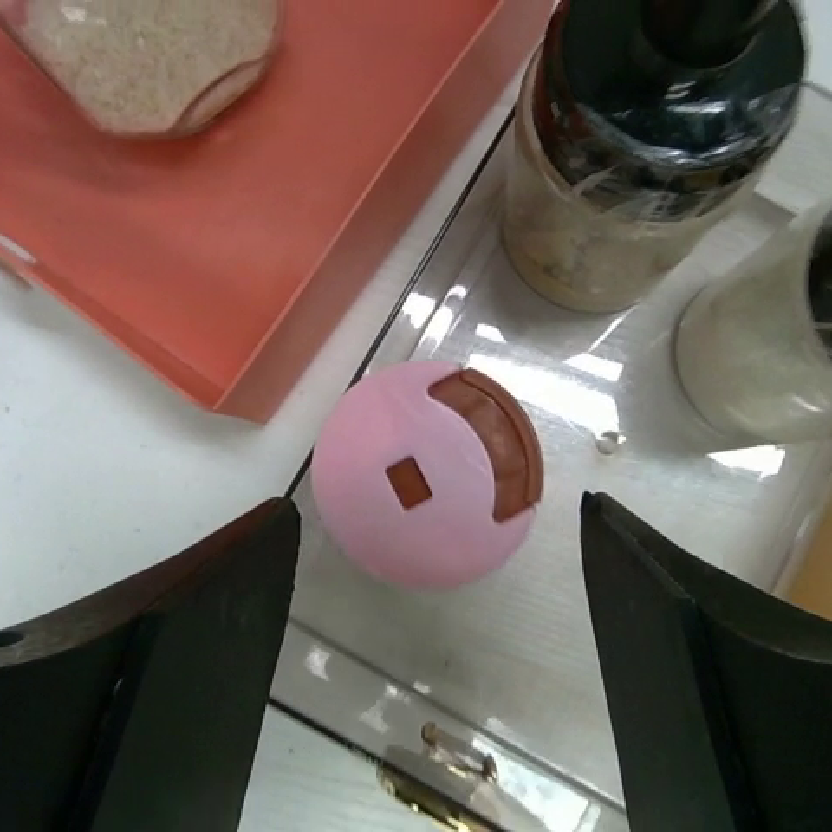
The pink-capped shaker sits 1.7 cm from the gripper's fingertips.
